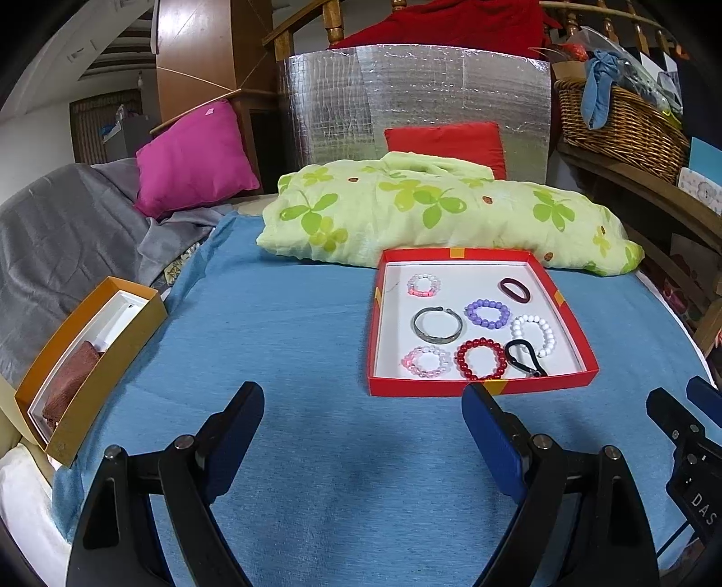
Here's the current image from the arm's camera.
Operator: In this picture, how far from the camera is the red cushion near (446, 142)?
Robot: 30.8 inches.
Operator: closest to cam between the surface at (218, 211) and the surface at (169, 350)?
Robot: The surface at (169, 350).
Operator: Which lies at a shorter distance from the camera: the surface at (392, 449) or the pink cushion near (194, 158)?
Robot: The surface at (392, 449).
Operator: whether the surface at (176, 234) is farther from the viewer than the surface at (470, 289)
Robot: Yes.
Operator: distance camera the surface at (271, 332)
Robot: 14.6 inches.
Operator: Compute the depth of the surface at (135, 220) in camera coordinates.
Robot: 20.8 inches.
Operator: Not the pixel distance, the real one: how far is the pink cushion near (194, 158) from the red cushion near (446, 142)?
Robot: 31.3 inches.
